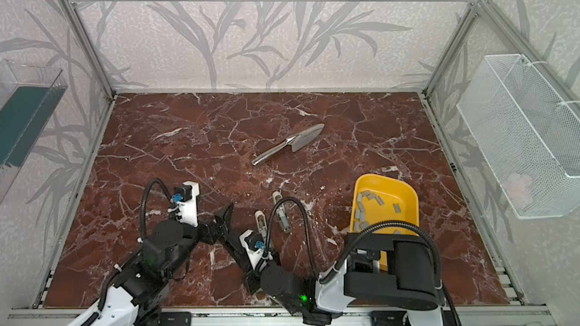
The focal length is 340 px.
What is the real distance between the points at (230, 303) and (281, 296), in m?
0.205
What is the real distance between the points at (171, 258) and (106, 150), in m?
0.575
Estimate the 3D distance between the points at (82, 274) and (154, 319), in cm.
29.9
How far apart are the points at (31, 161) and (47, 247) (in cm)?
24.9
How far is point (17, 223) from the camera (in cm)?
80.7
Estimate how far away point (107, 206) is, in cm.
95.3
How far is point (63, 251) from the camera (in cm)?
87.4
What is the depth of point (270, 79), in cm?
124.6
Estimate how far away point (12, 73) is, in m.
0.785
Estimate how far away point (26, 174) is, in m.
0.838
